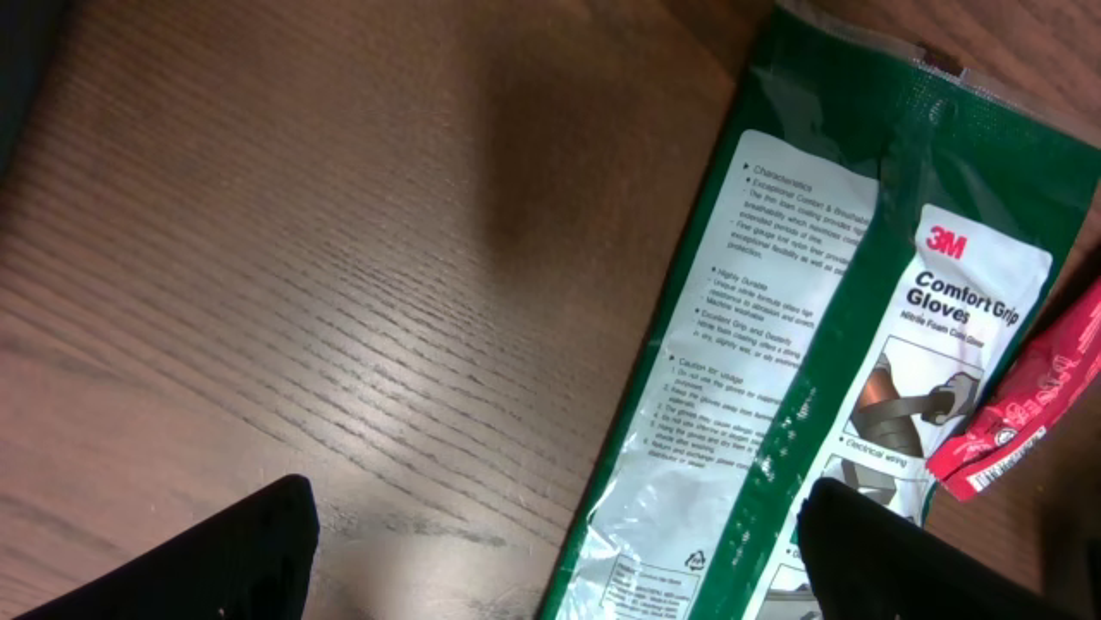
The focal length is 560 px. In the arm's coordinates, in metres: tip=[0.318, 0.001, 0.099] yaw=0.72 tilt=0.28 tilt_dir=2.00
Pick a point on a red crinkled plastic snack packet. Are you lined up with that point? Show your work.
Red crinkled plastic snack packet: pixel (1057, 367)
Going straight down, the gripper lands at: (527, 347)
Error right in the image: about 0.191 m
Error up in the image: about -0.005 m
Image right, in the arm's axes = (cos(yaw), sin(yaw)) = (cos(0.72), sin(0.72)) = (0.752, 0.659)
Image up, in the arm's axes = (-sin(yaw), cos(yaw)) = (-0.659, 0.752)
Move = error right * image right + error up * image up = 0.191 * (0.752, 0.659) + (-0.005) * (-0.659, 0.752) = (0.147, 0.122) m
Target = tip + move = (0.318, 0.001) + (0.147, 0.122) = (0.465, 0.123) m
Distance to move = sqrt(0.147^2 + 0.122^2) = 0.191 m
Lined up (within 0.02 m)? 0.191 >= 0.02, so no
